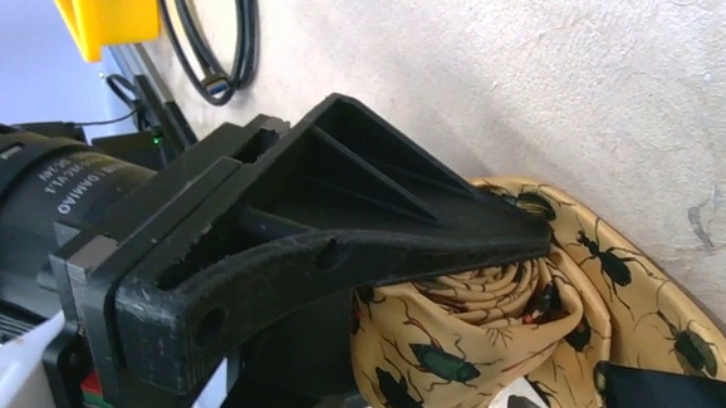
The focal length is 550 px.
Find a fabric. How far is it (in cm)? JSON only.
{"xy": [560, 314], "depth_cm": 16.7}
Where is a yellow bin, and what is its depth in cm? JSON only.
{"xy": [109, 11], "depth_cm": 42.9}
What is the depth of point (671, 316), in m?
0.144
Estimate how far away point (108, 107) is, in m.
0.750
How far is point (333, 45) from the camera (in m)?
0.254
